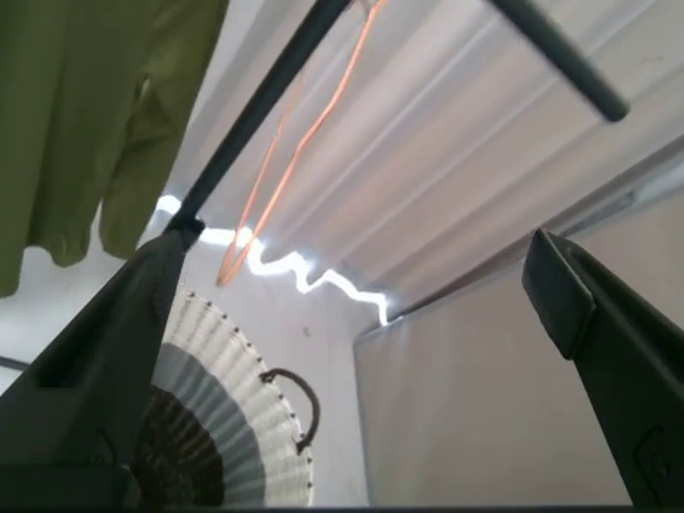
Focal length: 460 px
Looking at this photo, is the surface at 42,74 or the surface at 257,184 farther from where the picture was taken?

The surface at 257,184.

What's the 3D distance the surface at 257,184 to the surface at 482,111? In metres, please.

Around 0.632m.

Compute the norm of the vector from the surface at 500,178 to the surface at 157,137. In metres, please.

Around 1.037m.

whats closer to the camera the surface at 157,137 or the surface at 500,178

The surface at 157,137.

